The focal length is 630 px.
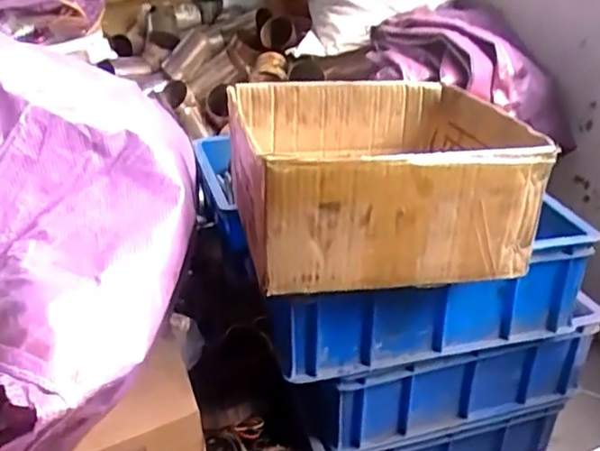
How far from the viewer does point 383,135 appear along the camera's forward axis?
2.824ft

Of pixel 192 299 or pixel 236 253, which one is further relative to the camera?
pixel 192 299

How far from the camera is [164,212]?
623 mm

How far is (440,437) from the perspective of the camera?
0.870m

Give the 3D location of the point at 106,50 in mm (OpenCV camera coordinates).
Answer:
(-446, -403, 1444)

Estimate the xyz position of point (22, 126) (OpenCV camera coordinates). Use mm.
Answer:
(-284, -101, 639)

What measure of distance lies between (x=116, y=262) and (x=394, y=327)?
0.351 m

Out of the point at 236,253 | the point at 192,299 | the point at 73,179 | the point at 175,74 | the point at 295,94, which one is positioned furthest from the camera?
the point at 175,74

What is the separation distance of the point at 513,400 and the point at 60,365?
65.6 cm

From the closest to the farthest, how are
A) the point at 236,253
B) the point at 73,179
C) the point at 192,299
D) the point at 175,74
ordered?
1. the point at 73,179
2. the point at 236,253
3. the point at 192,299
4. the point at 175,74

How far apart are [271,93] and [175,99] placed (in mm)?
860

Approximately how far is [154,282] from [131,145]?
0.195 meters

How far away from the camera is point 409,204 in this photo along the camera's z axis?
590mm

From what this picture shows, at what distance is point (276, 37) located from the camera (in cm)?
155.4

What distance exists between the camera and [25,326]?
0.457 metres

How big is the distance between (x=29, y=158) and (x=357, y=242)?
350 millimetres

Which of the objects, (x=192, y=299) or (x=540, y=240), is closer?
(x=540, y=240)

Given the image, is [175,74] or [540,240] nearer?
[540,240]

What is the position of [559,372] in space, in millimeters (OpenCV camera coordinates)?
(363, 206, 874)

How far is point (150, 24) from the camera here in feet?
5.130

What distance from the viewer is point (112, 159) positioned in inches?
26.06

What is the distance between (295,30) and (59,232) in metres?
1.051

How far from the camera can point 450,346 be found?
76.2cm
